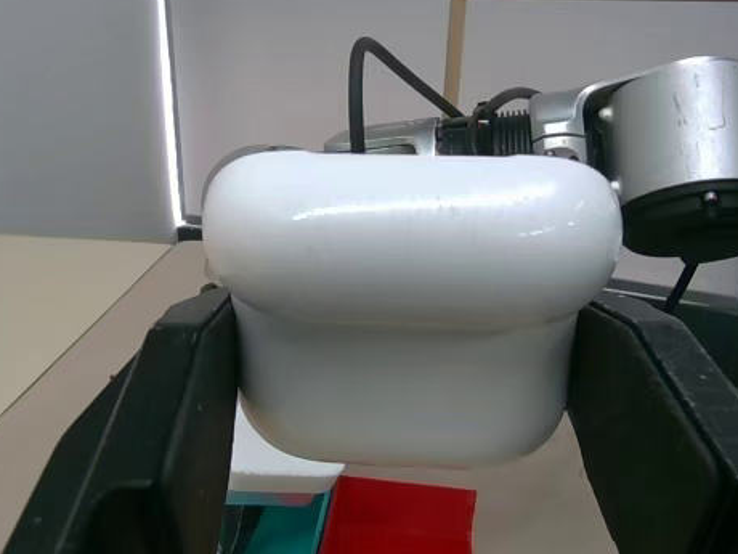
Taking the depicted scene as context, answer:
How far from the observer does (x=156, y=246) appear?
28.20 inches

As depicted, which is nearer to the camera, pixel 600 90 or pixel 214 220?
pixel 214 220

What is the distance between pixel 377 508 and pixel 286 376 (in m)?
0.249

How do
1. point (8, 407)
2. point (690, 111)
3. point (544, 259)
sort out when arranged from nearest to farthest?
point (544, 259) → point (690, 111) → point (8, 407)

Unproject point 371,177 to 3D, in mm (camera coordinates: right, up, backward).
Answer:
(0, 13, -81)

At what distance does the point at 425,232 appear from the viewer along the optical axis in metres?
0.078

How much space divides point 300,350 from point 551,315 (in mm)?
34

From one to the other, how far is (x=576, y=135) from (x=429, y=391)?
8.18 inches

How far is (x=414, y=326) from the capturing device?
8.6 centimetres

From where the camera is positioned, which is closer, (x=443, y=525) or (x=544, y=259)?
(x=544, y=259)

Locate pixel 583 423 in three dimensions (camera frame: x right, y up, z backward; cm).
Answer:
(3.1, -2.1, -9.3)

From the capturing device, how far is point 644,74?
25.8 cm

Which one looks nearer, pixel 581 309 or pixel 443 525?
pixel 581 309

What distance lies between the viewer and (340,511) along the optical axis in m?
0.321

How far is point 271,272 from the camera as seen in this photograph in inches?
3.09

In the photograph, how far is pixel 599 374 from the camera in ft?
0.289

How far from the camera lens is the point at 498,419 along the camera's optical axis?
94mm

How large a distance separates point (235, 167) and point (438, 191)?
27 mm

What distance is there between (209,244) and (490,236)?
0.117 feet

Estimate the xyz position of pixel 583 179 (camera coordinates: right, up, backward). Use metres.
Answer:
(0.027, 0.012, -0.081)

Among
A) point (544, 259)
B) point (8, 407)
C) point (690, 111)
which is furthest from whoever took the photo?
point (8, 407)

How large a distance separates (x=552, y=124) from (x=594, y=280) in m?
0.211

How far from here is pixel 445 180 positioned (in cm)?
8.1
